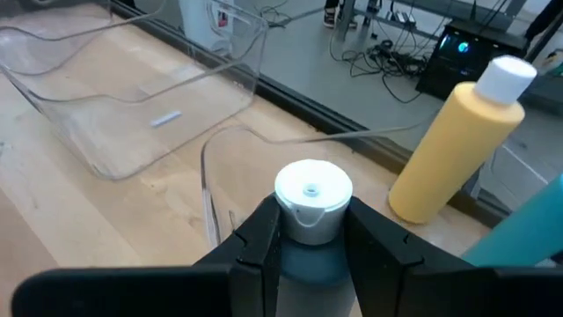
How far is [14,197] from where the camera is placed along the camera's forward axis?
26.9 cm

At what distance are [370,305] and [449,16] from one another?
244.0cm

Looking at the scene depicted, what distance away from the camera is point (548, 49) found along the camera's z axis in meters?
2.254

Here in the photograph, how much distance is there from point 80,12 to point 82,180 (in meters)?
0.474

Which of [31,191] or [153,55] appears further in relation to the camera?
[153,55]

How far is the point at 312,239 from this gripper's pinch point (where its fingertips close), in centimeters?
1.5

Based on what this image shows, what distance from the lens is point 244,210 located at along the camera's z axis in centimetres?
28.4

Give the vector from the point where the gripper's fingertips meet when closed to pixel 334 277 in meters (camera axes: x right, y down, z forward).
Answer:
(0.007, 0.021, -0.015)

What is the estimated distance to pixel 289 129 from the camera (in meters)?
0.380

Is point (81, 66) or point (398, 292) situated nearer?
point (398, 292)

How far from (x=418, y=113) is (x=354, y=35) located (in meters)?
1.255

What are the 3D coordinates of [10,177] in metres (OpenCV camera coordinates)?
(-0.275, 0.018, 0.284)

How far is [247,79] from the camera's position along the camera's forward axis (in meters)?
0.375

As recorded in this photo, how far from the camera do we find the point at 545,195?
6.21 inches

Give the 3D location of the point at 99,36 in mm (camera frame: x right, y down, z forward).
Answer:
(-330, -222, 507)

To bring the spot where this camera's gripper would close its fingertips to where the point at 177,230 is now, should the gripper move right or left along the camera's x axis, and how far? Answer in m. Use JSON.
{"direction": "left", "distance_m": 0.109}

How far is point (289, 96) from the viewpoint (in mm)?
405

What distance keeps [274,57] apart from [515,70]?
7.483ft

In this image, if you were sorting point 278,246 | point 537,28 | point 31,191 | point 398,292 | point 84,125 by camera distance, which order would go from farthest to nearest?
point 537,28 → point 31,191 → point 84,125 → point 278,246 → point 398,292

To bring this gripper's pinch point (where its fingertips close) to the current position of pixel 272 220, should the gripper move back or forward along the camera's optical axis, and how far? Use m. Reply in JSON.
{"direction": "back", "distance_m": 0.025}

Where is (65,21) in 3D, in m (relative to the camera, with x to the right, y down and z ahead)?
(-0.413, -0.262, 0.534)

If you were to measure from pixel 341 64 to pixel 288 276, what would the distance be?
243.0 cm

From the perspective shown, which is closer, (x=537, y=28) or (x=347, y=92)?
(x=347, y=92)

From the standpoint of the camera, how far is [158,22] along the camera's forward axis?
52.4 centimetres

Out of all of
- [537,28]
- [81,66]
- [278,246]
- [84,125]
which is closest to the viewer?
[278,246]

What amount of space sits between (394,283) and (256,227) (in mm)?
37

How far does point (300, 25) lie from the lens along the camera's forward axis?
2819 millimetres
